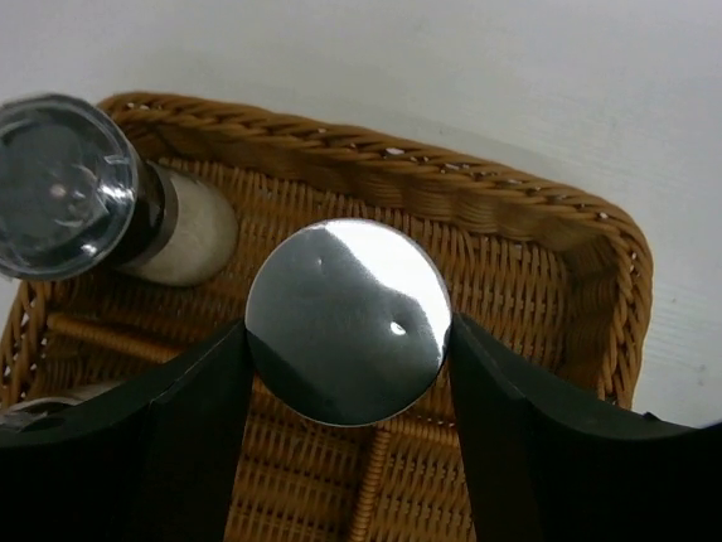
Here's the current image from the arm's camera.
<question>Distance of the surface at (x=534, y=344) from the lens in centimetres?</question>
<answer>27.5 centimetres</answer>
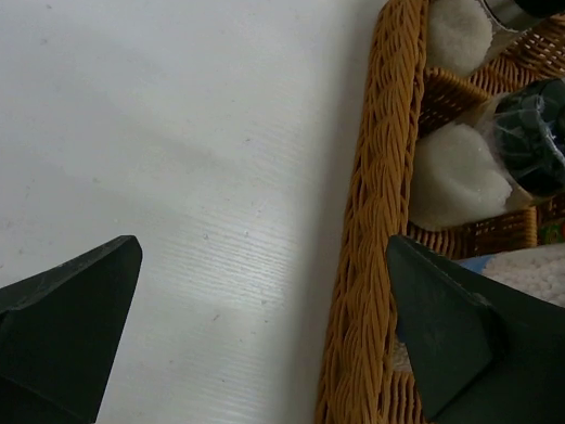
<question>Distance of the surface at (x=179, y=410) from the lens in centimetres?</question>
<answer>21.5 centimetres</answer>
